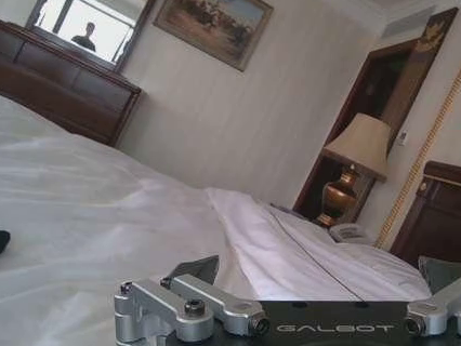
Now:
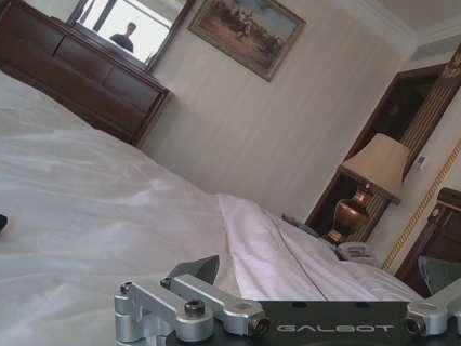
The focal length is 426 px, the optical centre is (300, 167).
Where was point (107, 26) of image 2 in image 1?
[66, 28]
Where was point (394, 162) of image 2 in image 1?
[377, 141]
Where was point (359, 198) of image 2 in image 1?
[346, 180]
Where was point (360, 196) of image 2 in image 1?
[347, 177]
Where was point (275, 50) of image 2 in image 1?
[245, 39]
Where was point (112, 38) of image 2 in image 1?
[73, 40]
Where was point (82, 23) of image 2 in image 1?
[41, 26]
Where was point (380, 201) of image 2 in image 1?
[366, 181]
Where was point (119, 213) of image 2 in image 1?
[117, 216]
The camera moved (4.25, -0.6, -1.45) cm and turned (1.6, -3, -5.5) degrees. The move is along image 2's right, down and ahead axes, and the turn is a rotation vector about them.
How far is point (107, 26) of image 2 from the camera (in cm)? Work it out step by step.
Same point in image 1: (66, 28)
Lens distortion: small
Without the rotation = (66, 28) rotated by (-1.6, 3, 5.5) degrees = (109, 25)
Parallax in x = 109 - 107 = 2 px, too small to triangulate
Estimated depth ≈ 327.8 cm
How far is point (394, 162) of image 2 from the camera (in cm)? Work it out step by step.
Same point in image 1: (377, 141)
Lens distortion: small
Without the rotation = (377, 141) rotated by (-1.6, 3, 5.5) degrees = (402, 161)
Parallax in x = 402 - 394 = 8 px, too small to triangulate
Estimated depth ≈ 249.1 cm
